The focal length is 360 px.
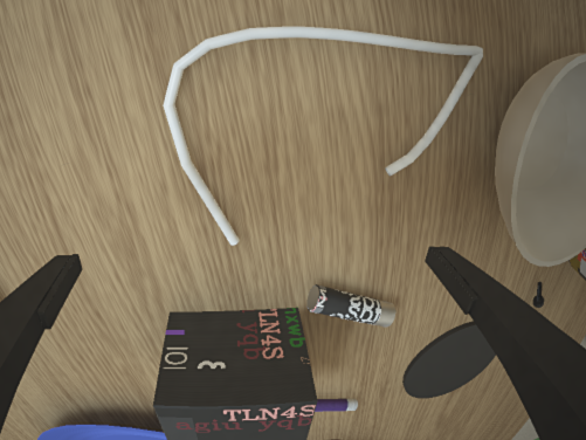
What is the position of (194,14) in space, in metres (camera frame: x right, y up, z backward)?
(-0.034, 0.078, -0.115)

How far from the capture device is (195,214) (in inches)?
6.10

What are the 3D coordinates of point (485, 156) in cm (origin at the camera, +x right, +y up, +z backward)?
(10.1, 3.2, -16.5)

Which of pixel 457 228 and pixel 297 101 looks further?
pixel 457 228

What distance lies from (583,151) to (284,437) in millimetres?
225

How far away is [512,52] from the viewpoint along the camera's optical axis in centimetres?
14.0

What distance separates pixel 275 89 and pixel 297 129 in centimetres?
1.9

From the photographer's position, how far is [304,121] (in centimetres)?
14.3

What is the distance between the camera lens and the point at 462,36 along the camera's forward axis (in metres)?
0.134

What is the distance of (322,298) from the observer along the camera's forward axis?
174 mm

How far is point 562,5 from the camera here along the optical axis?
130mm

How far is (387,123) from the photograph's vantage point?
0.488 ft

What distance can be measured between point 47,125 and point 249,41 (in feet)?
0.304

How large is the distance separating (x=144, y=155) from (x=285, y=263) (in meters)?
0.085

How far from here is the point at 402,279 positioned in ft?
0.636
